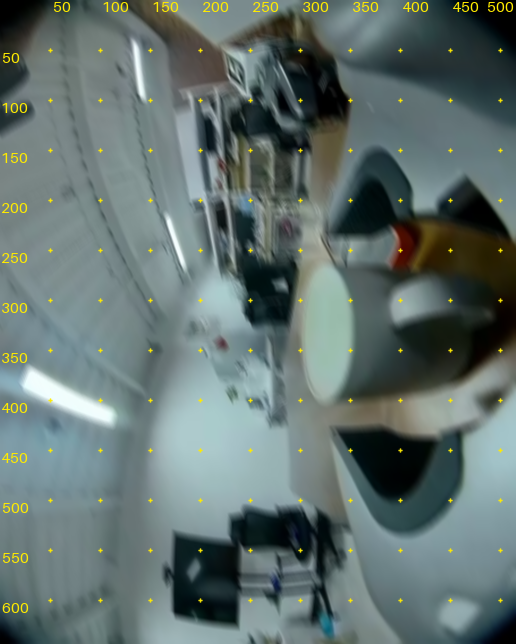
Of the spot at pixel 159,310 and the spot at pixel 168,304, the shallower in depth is the spot at pixel 159,310.
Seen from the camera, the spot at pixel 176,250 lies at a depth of 3.14 m.
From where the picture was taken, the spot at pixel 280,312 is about 2.86 m away.
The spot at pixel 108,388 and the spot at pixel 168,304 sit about 2.36 m from each other.
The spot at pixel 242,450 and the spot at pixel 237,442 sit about 0.13 m from each other.
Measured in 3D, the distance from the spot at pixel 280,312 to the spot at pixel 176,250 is 2.43 m.
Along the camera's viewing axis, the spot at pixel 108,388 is 1.88 m out.
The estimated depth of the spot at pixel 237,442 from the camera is 2.07 m.
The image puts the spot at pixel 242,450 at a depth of 2.00 m.
